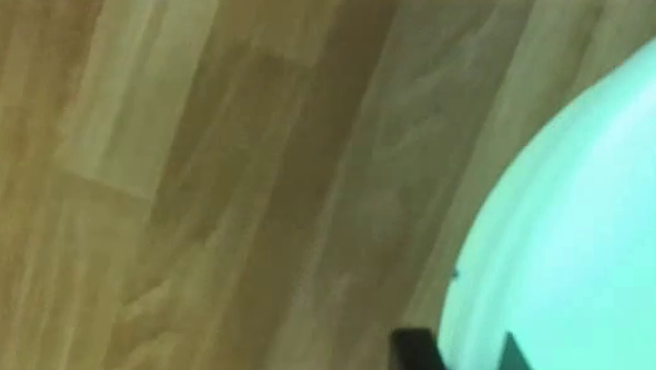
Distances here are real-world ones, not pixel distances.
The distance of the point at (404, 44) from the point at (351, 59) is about 1.3 centimetres.
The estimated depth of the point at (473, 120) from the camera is 22.5 centimetres.
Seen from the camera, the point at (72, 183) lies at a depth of 23.7 centimetres.
